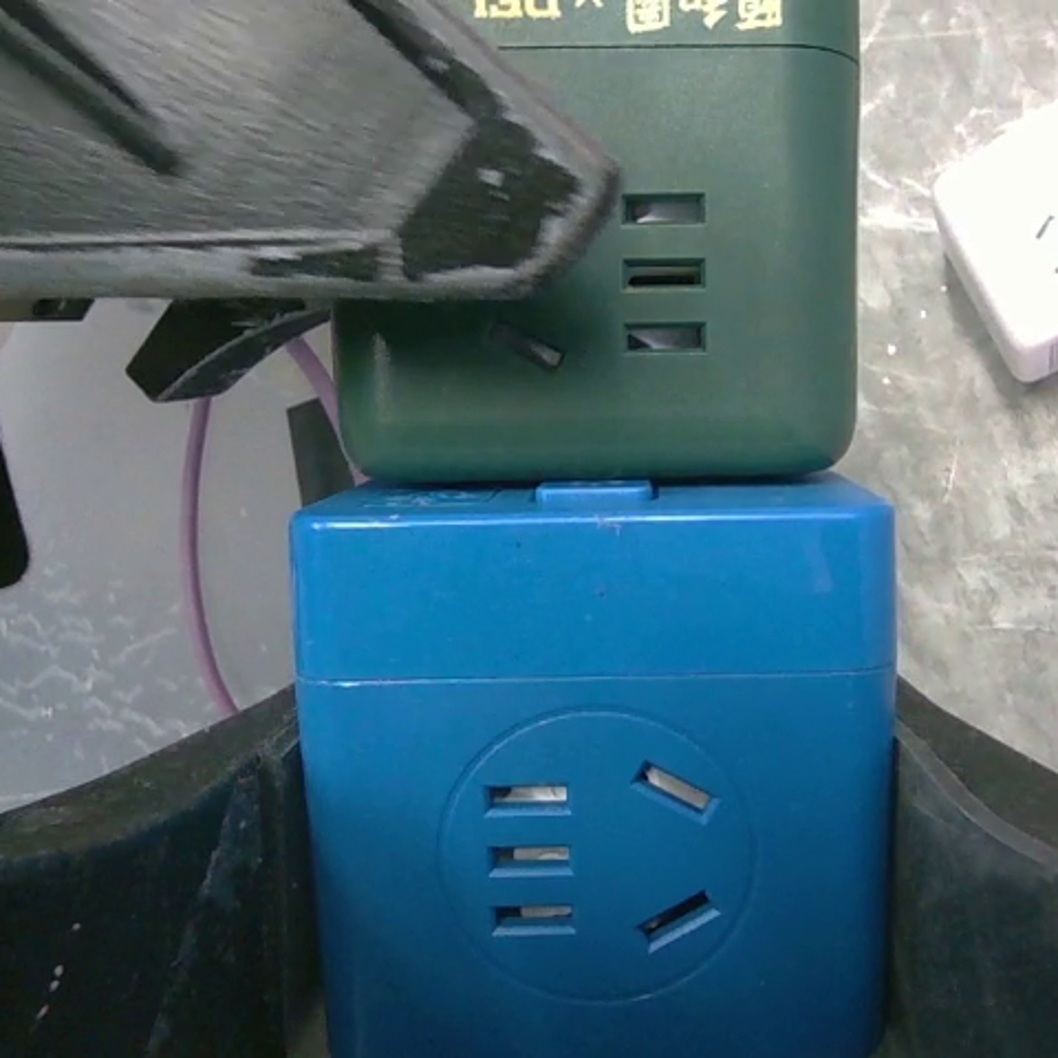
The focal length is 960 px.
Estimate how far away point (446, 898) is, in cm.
9.3
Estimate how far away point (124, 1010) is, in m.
0.07
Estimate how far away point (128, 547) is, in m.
0.45
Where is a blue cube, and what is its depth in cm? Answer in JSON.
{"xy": [600, 651], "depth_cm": 9.0}
